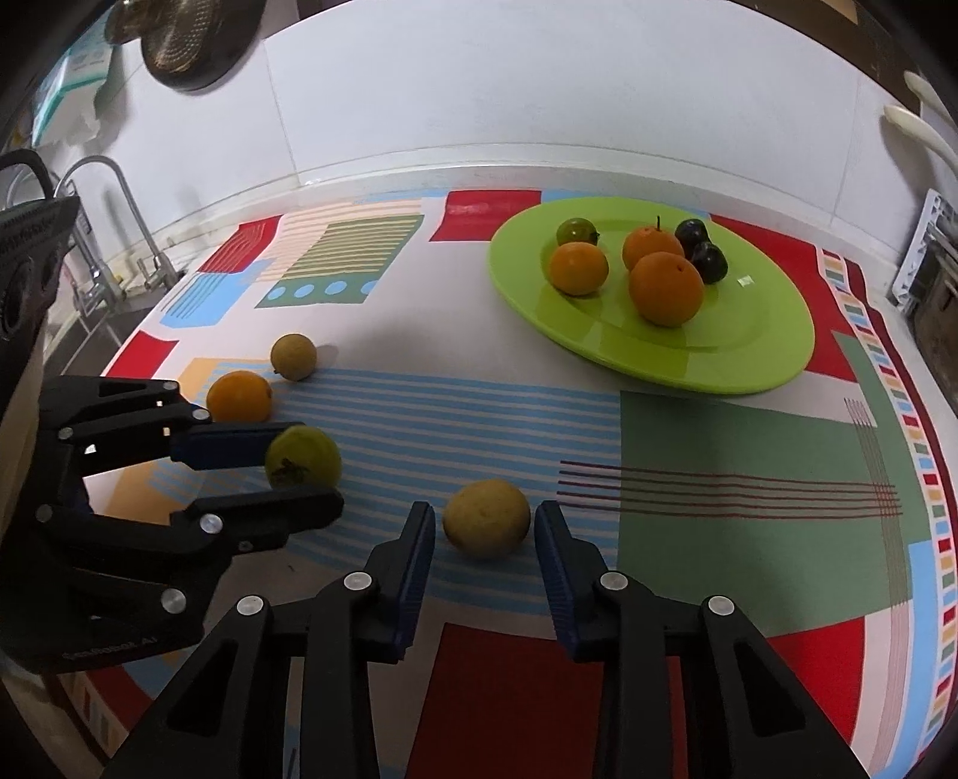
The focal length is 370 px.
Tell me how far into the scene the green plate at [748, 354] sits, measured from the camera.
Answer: 15.1cm
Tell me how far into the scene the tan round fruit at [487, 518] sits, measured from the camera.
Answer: 10.7cm
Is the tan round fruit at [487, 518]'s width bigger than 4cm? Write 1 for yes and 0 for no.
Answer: 0
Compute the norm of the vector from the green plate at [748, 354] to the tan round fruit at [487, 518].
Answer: 15.3cm
